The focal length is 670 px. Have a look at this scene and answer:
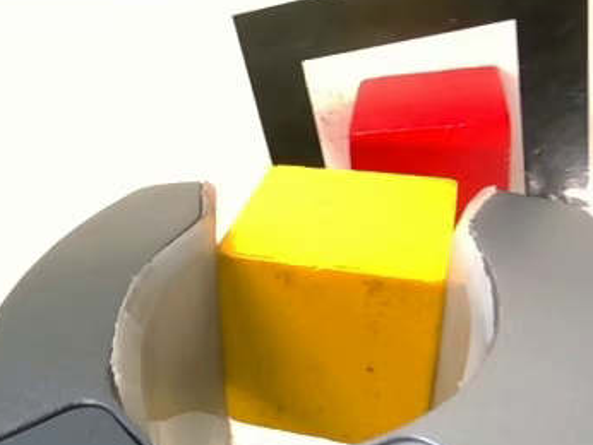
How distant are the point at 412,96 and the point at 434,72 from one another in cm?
1.8

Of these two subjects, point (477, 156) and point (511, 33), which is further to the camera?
point (511, 33)

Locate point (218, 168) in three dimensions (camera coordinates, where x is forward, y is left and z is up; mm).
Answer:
(236, 28, 19)

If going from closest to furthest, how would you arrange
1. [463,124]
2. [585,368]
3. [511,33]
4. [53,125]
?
[585,368] < [463,124] < [511,33] < [53,125]

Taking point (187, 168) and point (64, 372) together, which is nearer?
point (64, 372)

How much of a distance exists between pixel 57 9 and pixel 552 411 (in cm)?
19.9

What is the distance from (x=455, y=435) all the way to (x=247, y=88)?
0.556 ft

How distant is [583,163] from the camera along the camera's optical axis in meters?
0.215

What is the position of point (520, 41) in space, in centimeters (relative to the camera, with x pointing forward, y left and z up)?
(19.9, -6.2, 5.1)

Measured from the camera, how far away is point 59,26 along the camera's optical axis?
0.216 m

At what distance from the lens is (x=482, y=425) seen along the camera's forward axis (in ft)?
0.214

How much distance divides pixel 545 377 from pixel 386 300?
0.042 m

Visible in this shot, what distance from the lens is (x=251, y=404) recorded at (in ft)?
0.412

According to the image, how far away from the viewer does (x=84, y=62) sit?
0.222 m

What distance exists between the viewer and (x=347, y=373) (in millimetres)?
118

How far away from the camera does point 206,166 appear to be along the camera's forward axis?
23.7 centimetres

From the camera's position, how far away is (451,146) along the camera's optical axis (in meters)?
0.175

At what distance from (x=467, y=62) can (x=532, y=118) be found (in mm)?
27

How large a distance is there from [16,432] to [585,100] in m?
0.187

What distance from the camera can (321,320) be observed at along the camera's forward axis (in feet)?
0.378

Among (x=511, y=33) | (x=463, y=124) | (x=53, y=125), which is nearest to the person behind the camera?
(x=463, y=124)

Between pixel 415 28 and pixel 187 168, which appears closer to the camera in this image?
pixel 415 28

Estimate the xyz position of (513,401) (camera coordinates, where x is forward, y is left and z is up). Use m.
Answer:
(0.068, -0.021, -0.018)
